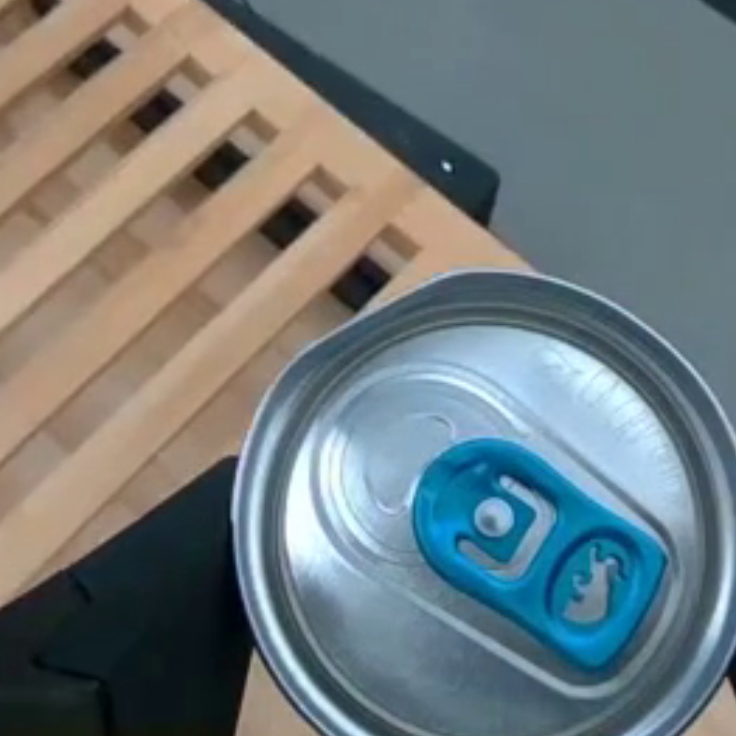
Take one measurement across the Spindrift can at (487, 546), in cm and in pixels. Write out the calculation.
True size ≈ 4.8 cm
Edge pixels: (264, 659), (729, 426)
Apparent size = sqrt((729 - 264)^2 + (659 - 426)^2) = 520 px
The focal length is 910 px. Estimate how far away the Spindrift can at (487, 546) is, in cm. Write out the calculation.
Distance = focal length * true size / apparent size = 910 * 4.8 / 520 = 8.4 cm
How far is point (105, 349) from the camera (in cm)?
23.5
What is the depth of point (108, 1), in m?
0.273
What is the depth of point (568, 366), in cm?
9.0
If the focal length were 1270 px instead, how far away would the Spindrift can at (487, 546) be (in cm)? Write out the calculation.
Distance = focal length * true size / apparent size = 1270 * 4.8 / 520 = 11.7 cm
